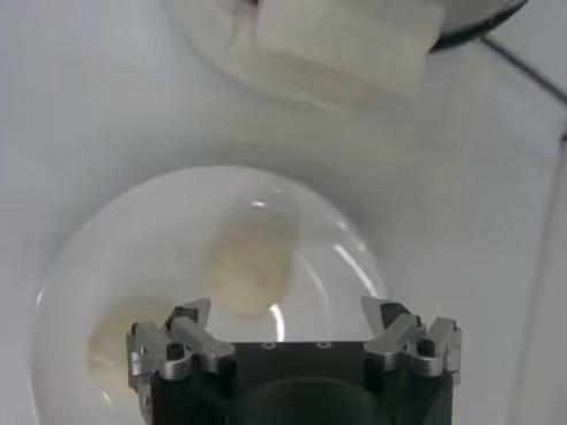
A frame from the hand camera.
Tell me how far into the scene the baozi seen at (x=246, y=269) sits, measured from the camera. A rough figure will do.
34 centimeters or so.
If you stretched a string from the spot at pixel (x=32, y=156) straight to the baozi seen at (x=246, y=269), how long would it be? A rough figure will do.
~20 centimeters
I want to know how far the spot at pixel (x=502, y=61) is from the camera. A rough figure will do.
Around 41 centimeters.
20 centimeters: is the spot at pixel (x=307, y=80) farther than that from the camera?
Yes
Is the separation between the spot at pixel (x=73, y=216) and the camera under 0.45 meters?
Yes
